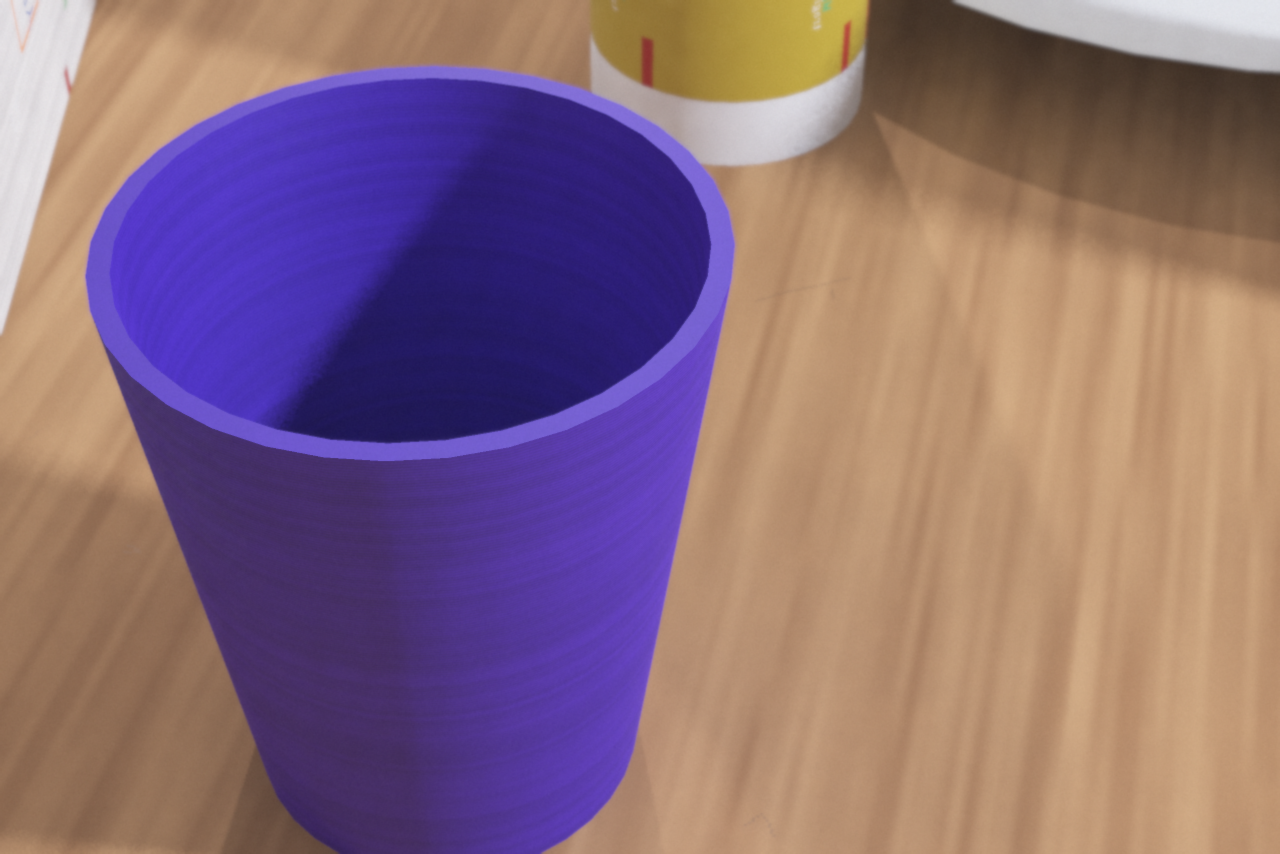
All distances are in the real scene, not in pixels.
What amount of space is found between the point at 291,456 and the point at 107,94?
0.241 meters

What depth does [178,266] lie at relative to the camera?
1.018 feet

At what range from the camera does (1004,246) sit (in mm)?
443

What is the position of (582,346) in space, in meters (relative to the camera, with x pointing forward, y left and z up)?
(0.335, 0.008, 0.012)

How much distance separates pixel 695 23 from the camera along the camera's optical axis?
442 millimetres

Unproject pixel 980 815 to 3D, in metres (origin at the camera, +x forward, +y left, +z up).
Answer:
(0.340, -0.050, -0.057)

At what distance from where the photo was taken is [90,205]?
45.2 cm

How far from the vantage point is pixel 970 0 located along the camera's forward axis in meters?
0.466

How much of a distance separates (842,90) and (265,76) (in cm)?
12.2

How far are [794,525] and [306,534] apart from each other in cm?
13.0

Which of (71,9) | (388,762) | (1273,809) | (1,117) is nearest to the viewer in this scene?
(388,762)

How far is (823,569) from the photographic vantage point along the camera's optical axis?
378 millimetres

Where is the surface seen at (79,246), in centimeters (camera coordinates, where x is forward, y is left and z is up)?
(44.2, 10.8, 3.5)

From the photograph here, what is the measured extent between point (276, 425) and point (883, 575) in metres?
0.104

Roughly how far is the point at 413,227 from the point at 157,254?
42mm

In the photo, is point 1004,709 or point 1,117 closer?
point 1004,709

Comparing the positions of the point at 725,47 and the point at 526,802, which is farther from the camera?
the point at 725,47

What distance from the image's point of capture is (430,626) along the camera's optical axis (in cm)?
28.5

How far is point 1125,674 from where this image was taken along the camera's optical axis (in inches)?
14.21

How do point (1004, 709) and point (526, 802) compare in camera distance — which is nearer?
point (526, 802)

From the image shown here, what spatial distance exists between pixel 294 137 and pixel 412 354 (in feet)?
0.135

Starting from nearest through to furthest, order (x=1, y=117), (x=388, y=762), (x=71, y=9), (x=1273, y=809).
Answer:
(x=388, y=762), (x=1273, y=809), (x=1, y=117), (x=71, y=9)

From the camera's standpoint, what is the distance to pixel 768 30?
1.453ft
